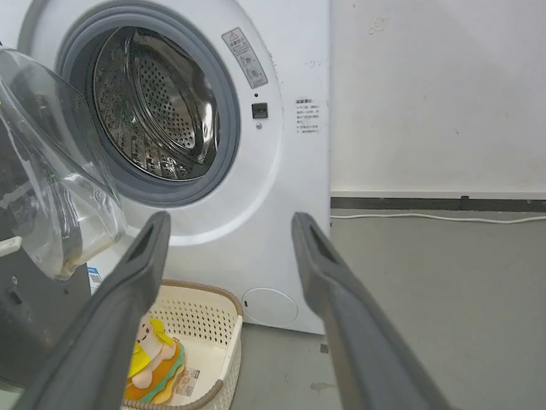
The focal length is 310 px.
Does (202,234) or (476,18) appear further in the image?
(476,18)

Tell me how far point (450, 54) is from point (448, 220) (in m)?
0.464

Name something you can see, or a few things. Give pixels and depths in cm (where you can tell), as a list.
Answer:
- clear bowl [38, 187]
- toy [152, 358]: 51.8 cm

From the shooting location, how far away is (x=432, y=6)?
0.775 metres

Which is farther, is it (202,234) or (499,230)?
(499,230)

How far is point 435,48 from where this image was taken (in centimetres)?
82.1

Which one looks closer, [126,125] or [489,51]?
[126,125]

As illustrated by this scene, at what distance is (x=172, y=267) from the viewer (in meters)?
0.612

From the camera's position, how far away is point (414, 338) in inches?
25.80

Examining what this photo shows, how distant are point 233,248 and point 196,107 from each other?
46.8cm

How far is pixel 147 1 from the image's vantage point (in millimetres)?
394

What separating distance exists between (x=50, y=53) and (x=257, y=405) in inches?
28.15

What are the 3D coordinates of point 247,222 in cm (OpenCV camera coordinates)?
(-4.5, 3.0, 52.8)

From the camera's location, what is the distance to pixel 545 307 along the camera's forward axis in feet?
2.330

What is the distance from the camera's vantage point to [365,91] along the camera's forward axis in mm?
894

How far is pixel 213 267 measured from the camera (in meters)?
0.597

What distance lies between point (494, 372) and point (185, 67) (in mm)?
928

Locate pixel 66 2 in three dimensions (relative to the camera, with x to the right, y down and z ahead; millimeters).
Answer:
(-310, -310, 409)
